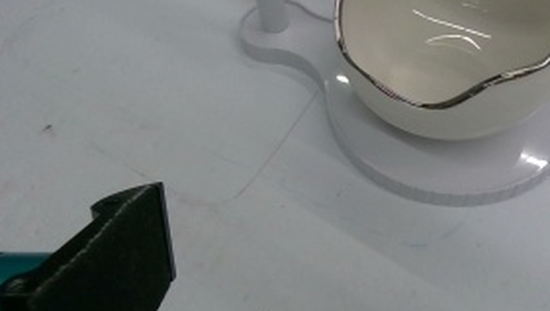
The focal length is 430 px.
Need to know the nearer one: the point at <167, 51> or the white stand at <458, 157>. Answer: the white stand at <458, 157>
Depth of the white bowl at <458, 30> from the viewer? Roughly is fine. Answer: about 0.28 m
From this vantage point, how far off is the point at <206, 4>? Roughly is fine. Answer: about 0.39 m
Find the depth of the point at <24, 180>. Roughly is fine. Answer: about 0.32 m
Which one is more distant from the lens: the point at <261, 186> or the point at <517, 294>? Answer: the point at <261, 186>
Checking: how far is the point at <228, 239> from my camera right now? Roughly is fine. Answer: about 0.26 m
Let me know whether the point at <519, 40> is farther from the camera than 0.1 m. Answer: yes
